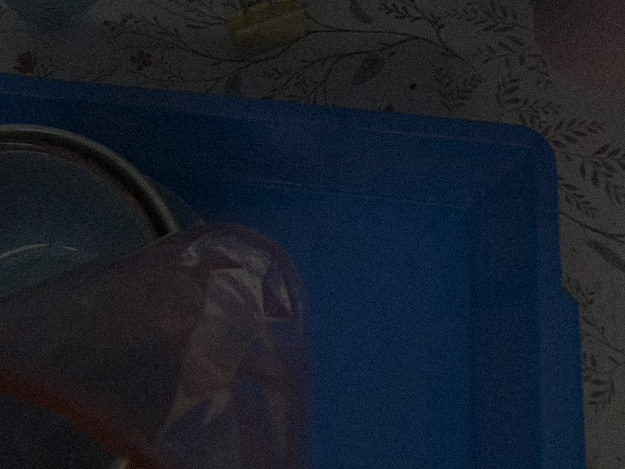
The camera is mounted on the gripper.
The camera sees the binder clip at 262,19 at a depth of 42 centimeters.
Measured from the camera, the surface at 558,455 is 28 centimeters away.
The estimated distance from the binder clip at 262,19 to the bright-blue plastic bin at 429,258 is 19 centimeters.
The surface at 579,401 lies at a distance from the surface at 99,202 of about 23 centimeters.
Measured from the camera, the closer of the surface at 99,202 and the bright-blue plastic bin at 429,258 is the surface at 99,202.
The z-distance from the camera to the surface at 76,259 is 28 centimeters.
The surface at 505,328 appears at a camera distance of 33 centimeters.
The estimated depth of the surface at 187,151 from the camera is 35 centimeters.
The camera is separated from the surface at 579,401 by 29 centimeters.
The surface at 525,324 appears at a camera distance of 31 centimeters.
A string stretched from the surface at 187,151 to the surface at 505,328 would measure 20 centimeters.
